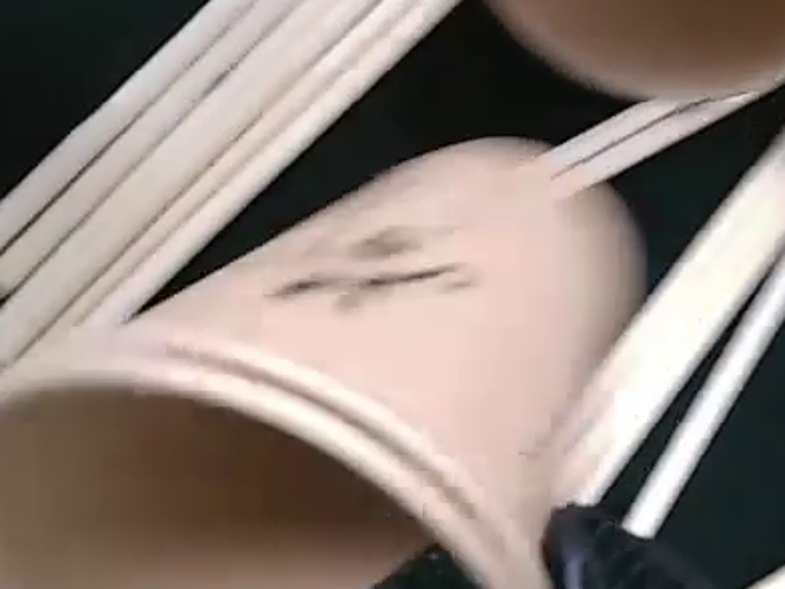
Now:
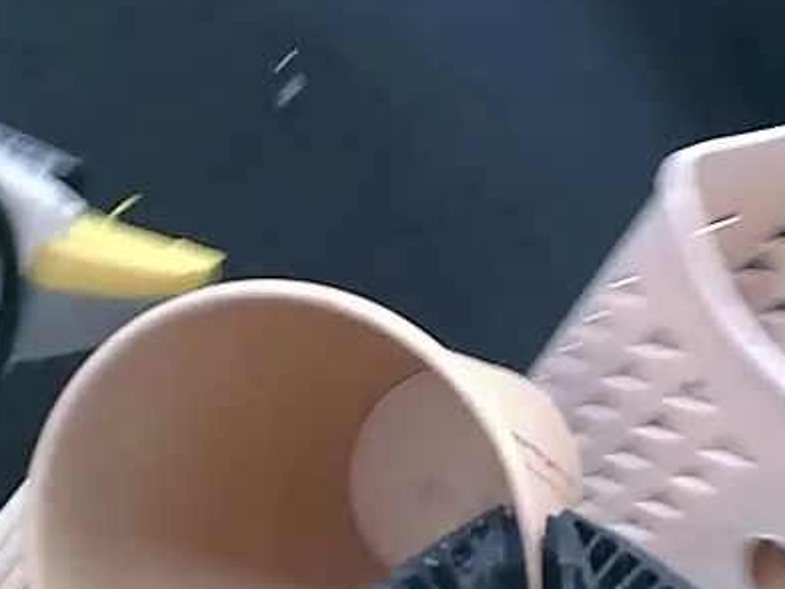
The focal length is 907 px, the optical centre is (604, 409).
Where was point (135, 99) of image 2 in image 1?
out of view
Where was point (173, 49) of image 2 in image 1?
out of view
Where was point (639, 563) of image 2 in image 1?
on the gripper
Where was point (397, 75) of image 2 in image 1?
out of view
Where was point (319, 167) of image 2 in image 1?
out of view
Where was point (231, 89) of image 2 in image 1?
out of view
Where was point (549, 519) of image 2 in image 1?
moved
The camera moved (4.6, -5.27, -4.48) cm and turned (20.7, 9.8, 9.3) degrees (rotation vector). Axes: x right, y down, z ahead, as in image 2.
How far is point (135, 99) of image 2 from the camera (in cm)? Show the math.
In image 1: out of view, so can't triangulate
Estimated depth ≈ 32.2 cm
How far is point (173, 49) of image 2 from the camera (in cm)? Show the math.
In image 1: out of view, so can't triangulate
Estimated depth ≈ 33.8 cm
